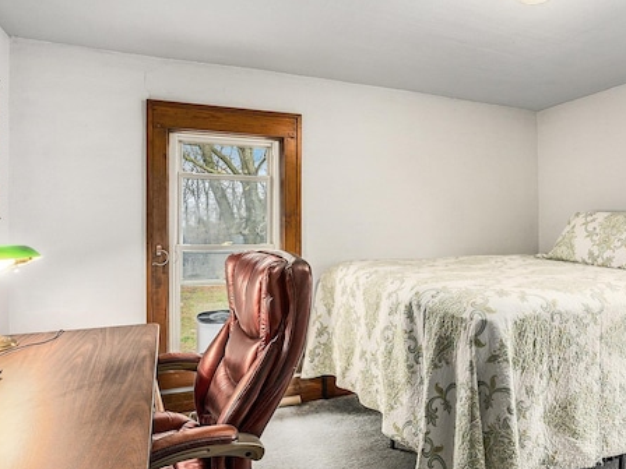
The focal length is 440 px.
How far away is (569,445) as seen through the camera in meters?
1.77

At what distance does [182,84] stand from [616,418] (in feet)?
10.0

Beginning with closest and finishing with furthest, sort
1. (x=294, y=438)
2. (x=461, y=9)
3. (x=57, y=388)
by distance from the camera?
1. (x=57, y=388)
2. (x=461, y=9)
3. (x=294, y=438)

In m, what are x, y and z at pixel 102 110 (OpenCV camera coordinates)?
(-1.29, -0.77, 2.84)

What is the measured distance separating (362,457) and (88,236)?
2.07m

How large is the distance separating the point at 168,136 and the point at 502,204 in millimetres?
2867

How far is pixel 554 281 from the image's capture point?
85.0 inches

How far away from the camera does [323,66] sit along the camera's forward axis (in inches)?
120

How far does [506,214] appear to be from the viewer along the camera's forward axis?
396 centimetres

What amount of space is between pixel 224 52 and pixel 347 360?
82.9 inches

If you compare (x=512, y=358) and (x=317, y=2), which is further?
(x=317, y=2)

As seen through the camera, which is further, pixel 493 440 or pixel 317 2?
pixel 317 2

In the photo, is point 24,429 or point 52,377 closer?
point 24,429

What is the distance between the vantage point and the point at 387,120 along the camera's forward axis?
11.5 ft

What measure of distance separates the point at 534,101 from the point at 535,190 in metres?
0.84

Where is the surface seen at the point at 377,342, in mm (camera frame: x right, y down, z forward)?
(361, 590, 2408)

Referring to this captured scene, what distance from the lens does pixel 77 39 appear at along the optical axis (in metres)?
2.69

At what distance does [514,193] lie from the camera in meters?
3.99

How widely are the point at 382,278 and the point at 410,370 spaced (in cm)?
67

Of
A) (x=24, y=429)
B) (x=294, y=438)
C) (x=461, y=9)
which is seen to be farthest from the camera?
(x=294, y=438)

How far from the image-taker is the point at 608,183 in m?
3.37

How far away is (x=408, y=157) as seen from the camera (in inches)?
141

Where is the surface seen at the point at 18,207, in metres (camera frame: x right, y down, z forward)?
(-1.69, -0.16, 2.69)
